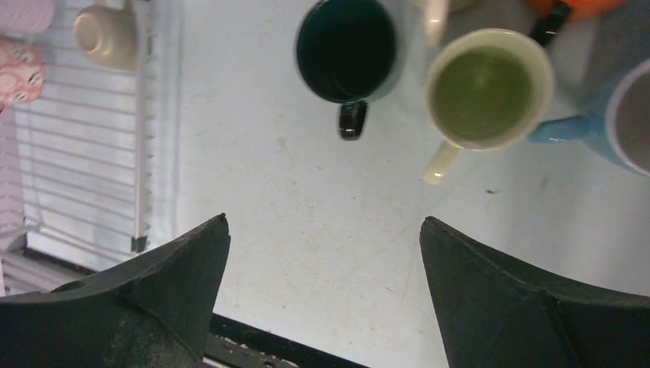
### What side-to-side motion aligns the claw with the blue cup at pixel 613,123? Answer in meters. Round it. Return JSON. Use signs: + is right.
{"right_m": 0.18}

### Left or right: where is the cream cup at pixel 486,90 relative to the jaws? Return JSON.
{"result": "right"}

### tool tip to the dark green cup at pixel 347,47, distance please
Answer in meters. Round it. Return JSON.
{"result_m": 0.26}

